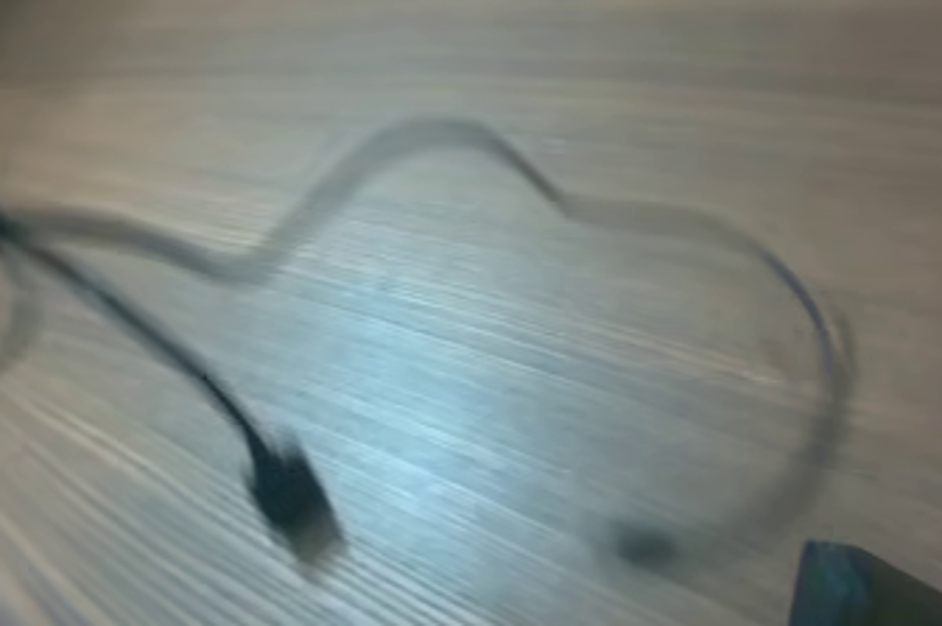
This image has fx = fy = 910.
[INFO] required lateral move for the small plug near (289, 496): left
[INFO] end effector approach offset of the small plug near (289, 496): 30 centimeters
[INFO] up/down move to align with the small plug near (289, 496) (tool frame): down by 23 centimeters
